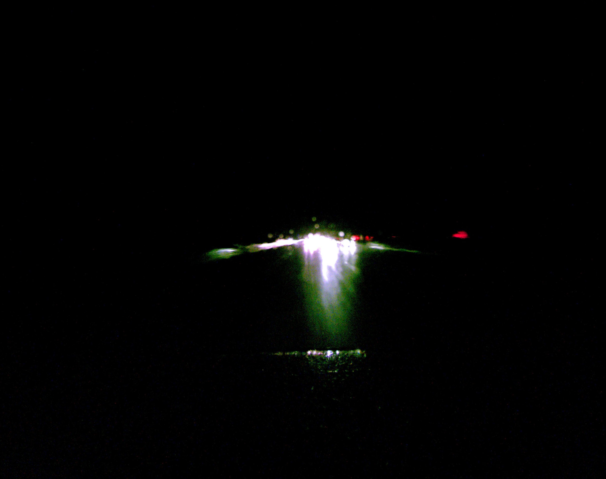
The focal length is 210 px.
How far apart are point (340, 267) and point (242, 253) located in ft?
30.7

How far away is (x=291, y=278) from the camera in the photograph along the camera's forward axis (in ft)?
30.5

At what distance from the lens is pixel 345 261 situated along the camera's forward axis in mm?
14623

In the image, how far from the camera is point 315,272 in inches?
409

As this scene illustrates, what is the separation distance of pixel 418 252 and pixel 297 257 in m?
11.5

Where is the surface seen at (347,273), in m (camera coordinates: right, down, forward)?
(2.02, 1.47, 9.87)

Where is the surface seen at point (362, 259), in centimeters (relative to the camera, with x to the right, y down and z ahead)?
(432, 130, 1571)

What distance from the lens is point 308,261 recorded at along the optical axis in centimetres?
1547

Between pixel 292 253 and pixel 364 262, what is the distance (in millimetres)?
11771

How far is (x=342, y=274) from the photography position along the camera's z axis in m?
9.65

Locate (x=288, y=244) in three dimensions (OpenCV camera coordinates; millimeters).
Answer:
(-3810, 747, 51702)

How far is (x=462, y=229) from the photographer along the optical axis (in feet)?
174

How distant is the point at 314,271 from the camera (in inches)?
422

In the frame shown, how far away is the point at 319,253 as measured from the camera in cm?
2282

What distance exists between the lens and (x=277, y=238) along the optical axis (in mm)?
46390

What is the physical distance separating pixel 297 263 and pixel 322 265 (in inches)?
83.1
